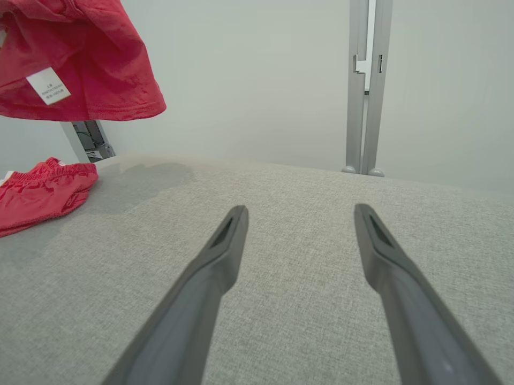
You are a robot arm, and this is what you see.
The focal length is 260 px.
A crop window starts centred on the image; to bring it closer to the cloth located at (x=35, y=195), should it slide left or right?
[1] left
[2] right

1

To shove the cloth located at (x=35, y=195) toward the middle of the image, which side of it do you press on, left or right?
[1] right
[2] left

2

